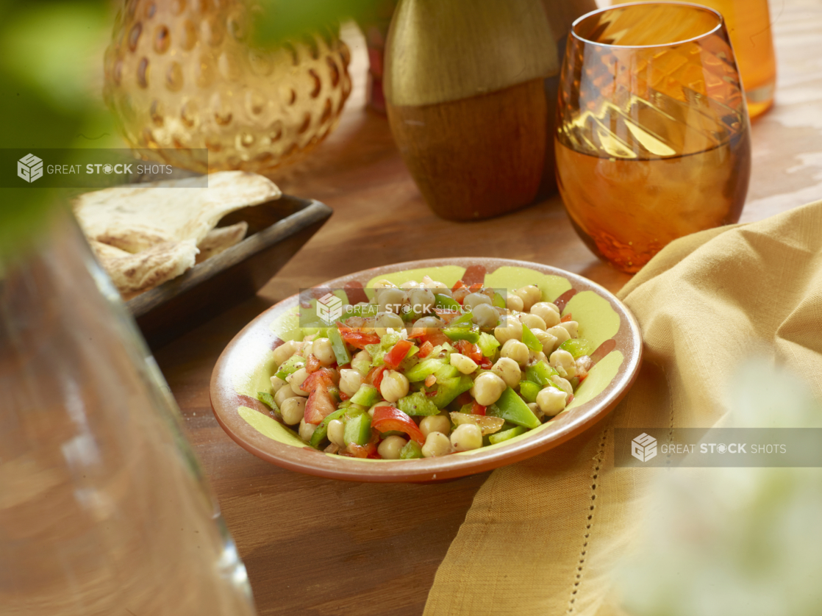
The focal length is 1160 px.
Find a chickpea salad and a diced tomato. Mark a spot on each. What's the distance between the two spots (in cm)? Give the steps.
Chickpea salad: at (429, 372), depth ~ 54.3 cm
Diced tomato: at (320, 394), depth ~ 54.5 cm
Gap in the image plane ~ 5.2 cm
Depth gap = 54.5 - 54.3 = 0.2 cm
Distance = sqrt(gap in the image plane**2 + depth gap**2) = sqrt(5.2**2 + 0.2**2) = 5.2 cm
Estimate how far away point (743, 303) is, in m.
0.55
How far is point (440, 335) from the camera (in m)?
0.58
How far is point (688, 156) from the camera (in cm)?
61.9
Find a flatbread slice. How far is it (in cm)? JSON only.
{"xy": [167, 209], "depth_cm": 75.0}
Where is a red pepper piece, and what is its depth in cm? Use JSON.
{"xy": [396, 423], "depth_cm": 52.4}
